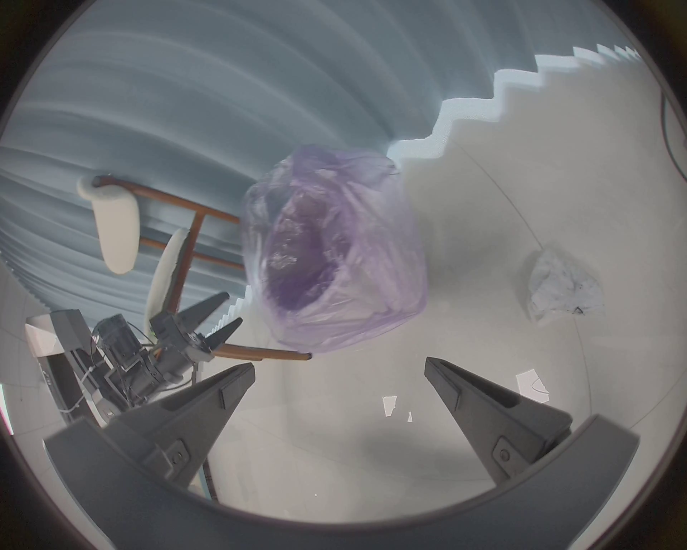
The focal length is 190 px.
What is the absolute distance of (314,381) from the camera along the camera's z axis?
1.635 ft

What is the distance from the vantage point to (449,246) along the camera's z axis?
330 mm

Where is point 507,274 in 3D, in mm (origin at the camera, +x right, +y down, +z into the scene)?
(267, -2, 236)

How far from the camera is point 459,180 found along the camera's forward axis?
0.335 meters

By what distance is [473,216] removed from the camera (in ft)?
0.995

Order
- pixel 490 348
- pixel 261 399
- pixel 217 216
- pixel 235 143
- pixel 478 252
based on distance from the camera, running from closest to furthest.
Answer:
pixel 490 348 < pixel 478 252 < pixel 235 143 < pixel 217 216 < pixel 261 399

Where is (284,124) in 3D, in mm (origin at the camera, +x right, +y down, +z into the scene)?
(-150, -391, 388)

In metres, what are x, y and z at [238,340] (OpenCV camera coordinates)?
(-0.632, 0.402, 1.010)

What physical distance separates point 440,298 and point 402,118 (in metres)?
0.432

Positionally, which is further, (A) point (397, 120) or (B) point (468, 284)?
(A) point (397, 120)

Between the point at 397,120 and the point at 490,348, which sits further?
the point at 397,120

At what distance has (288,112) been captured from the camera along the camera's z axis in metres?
0.332

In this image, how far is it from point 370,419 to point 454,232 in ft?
1.408

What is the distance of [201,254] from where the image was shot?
674 millimetres

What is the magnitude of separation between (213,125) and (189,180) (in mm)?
185

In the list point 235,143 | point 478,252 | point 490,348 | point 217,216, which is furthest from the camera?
point 217,216

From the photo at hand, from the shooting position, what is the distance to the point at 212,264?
0.740 metres

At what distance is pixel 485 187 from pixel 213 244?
90.8cm

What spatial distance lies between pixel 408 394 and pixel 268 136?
0.670m

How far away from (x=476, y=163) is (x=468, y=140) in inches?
2.84

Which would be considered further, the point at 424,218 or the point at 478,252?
the point at 424,218

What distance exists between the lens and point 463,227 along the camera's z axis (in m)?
0.316

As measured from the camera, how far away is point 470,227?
30.5 cm
